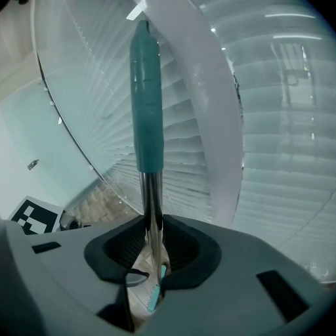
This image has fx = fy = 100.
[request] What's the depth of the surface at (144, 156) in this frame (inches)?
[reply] Somewhere near 3.0 in.
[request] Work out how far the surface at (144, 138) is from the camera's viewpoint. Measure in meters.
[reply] Approximately 0.073 m.
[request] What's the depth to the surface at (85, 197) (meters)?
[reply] Around 1.329 m.
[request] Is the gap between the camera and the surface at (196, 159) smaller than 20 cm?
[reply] Yes.
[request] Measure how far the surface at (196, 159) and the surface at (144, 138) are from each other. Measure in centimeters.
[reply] Around 9.0 cm, point to point.
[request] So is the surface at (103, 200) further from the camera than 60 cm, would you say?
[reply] Yes.
